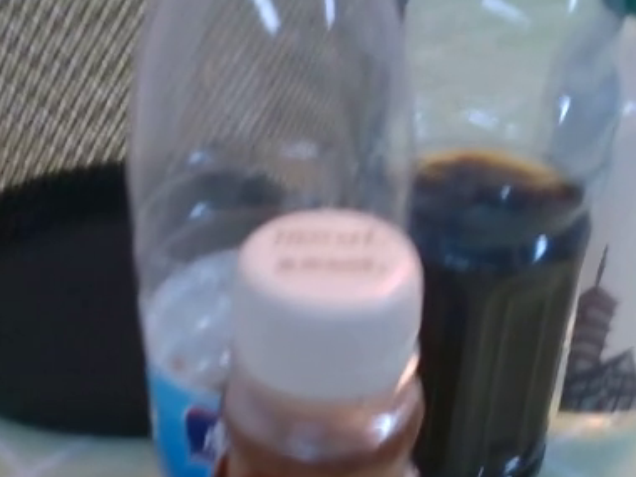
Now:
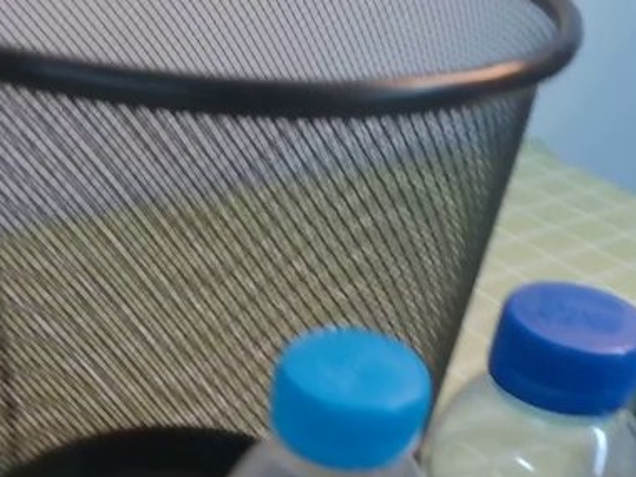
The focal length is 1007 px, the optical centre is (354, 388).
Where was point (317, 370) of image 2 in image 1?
out of view
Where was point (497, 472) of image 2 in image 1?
[462, 26]
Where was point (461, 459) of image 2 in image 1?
[422, 24]
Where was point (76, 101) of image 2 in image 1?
out of view
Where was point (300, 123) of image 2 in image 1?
out of view
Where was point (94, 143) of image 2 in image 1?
out of view
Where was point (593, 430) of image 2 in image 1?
out of view
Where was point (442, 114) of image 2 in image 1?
out of view
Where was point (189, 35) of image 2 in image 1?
out of view
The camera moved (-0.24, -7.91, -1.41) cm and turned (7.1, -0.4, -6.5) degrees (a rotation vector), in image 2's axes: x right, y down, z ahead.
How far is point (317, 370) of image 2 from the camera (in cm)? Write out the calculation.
Match in image 1: out of view, so can't triangulate
Depth by eye ≈ 19.9 cm
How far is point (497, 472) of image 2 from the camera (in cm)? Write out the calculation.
Match in image 1: (462, 26)
Lens distortion: small
Corrected for the turn = (462, 26) rotated by (-7.1, 0.4, 6.5) degrees = (497, 175)
Shift in y = 175 − 472 = -297 px
Pixels from centre = 175 − 388 = -213 px
Depth = (focal length × move down − pixels from centre × move ahead) / shift = (1007 × (-7.91) − (-213) × (-1.41)) / (-297) = (-7965.37 − 300.33) / (-297) = -8265.7 / (-297) = 27.8 cm
